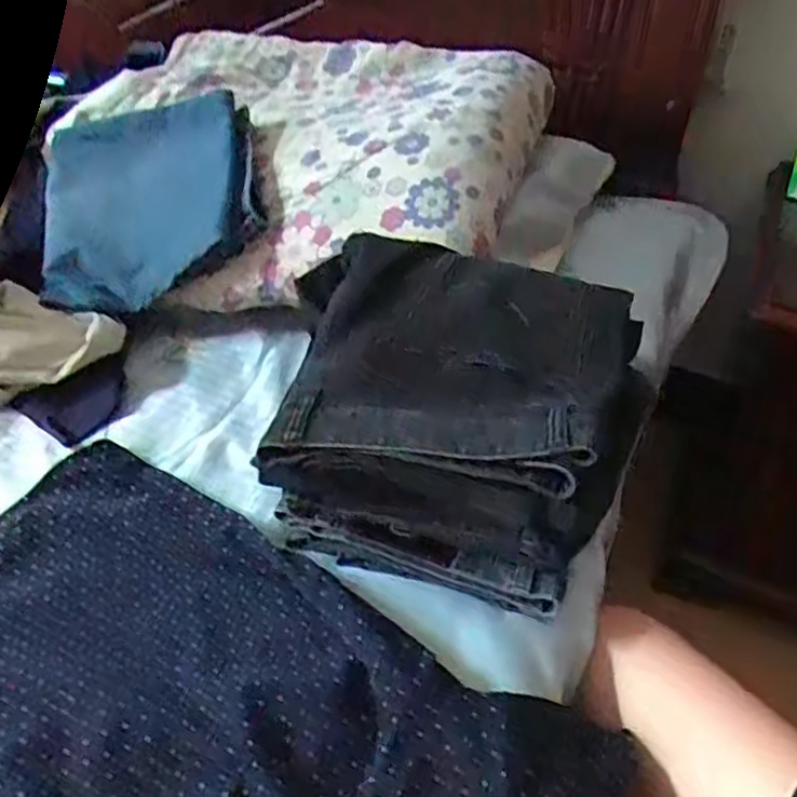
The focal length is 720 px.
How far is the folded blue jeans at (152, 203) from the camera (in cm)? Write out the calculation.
Edge pixels: (134, 110), (134, 313)
True size ≈ 21.0 cm
Apparent size = 313 − 110 = 203 px
Depth = focal length × true size ÷ apparent size = 720 × 21.0 ÷ 203 = 74.5 cm
